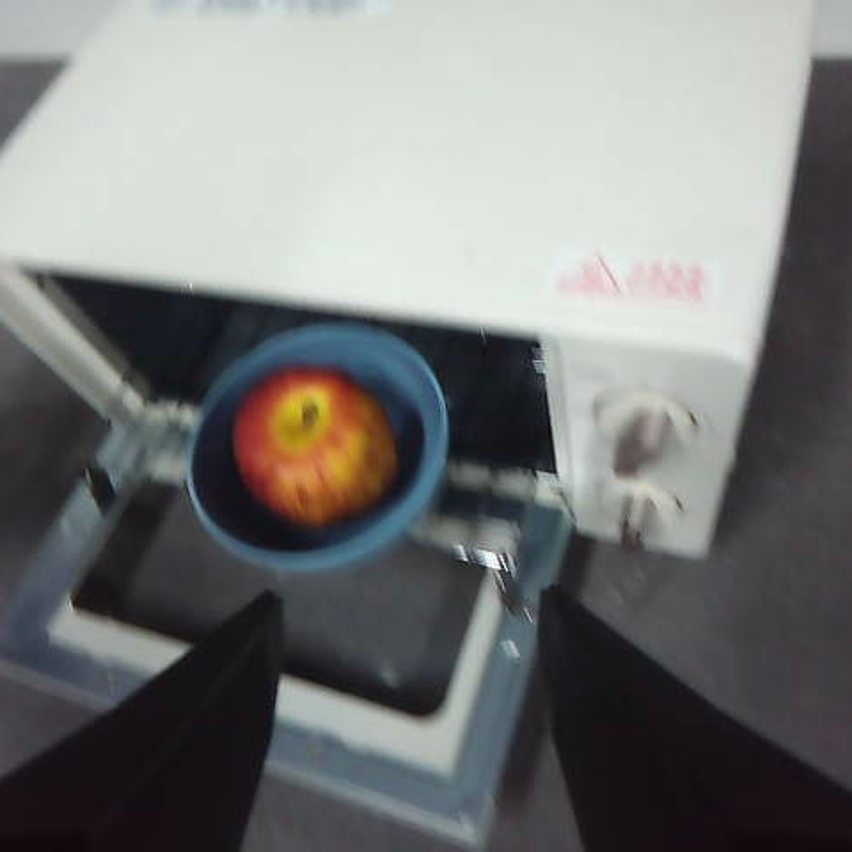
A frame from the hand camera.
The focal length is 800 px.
How far to the side of the end effector does the apple lie?
1.6 inches left

Is the apple beyond where the jaws end up after a 10 inches advance along their pointing direction?
nope

if the hand moves 20 inches straight ahead, does it still fall short of the blue bowl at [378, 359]
nope

How far do the fingertips need to slide left or right to match up with the blue bowl?
0.5 inches left

